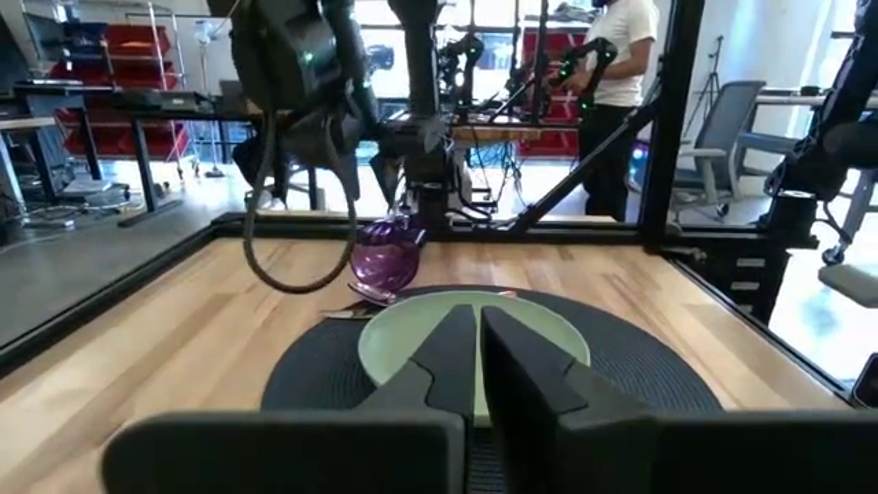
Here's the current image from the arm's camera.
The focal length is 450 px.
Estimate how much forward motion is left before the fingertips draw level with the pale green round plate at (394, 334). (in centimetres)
28.7 centimetres
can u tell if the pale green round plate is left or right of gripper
Left
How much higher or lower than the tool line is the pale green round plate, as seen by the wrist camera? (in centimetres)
17.0 centimetres down
